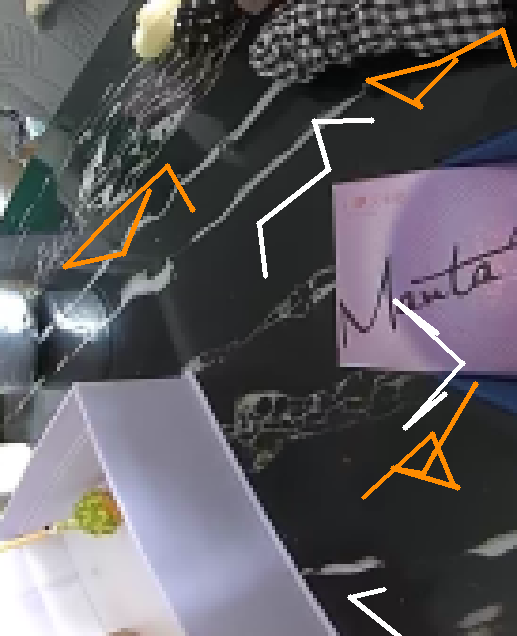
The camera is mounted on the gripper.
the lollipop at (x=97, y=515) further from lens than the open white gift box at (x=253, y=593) Yes.
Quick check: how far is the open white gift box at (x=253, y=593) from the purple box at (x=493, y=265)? 13.7 cm.
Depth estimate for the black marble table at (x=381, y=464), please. 15.1 cm.
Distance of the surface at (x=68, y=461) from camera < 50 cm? Yes.
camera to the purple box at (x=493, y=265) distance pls 9.9 cm.
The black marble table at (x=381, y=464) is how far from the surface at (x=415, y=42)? 13.5 cm.
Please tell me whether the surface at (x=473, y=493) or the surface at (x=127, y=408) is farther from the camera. The surface at (x=127, y=408).
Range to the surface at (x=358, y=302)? 12.6 cm.
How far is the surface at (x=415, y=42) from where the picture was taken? 12.8 cm.
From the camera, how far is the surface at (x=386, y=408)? 15.1 cm.
